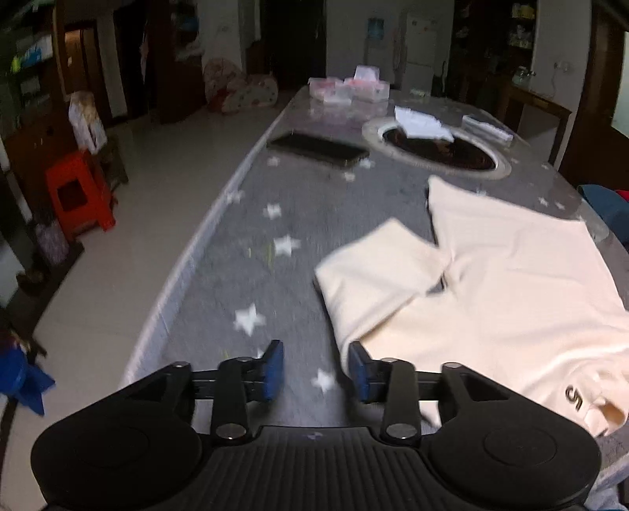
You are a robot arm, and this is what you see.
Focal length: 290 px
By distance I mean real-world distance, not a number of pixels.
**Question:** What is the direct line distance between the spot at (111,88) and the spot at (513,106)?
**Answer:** Approx. 552.9 cm.

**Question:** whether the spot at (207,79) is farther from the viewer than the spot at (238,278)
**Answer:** Yes.

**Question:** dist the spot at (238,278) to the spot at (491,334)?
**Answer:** Approx. 21.8 cm.

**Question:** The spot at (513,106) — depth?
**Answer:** Approx. 222.9 cm.

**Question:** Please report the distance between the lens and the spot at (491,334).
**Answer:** Approx. 20.0 cm.

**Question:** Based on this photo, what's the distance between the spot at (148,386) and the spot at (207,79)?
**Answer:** Approx. 434.3 cm.

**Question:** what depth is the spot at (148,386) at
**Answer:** Approx. 7.7 cm.

